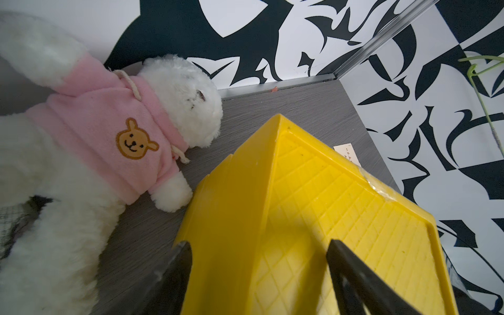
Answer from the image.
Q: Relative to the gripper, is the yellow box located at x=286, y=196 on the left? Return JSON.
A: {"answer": false}
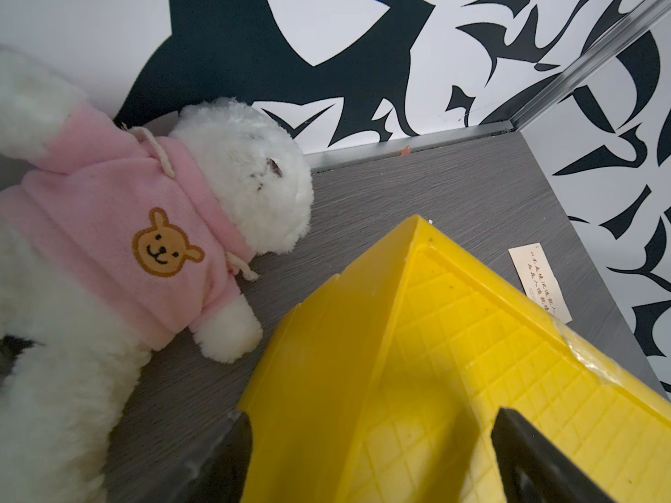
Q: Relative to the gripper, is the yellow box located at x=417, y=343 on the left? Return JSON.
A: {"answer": false}
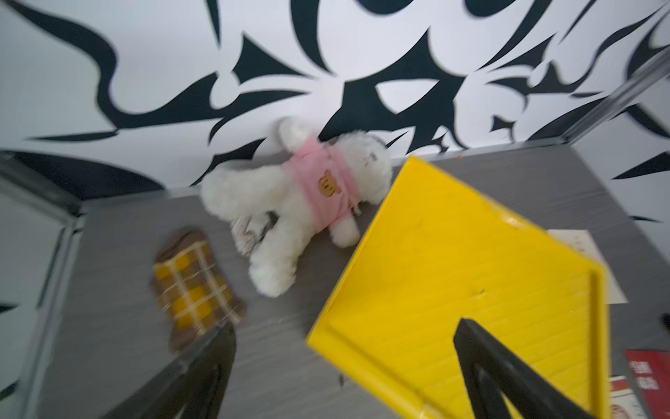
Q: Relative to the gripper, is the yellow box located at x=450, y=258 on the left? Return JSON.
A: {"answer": false}
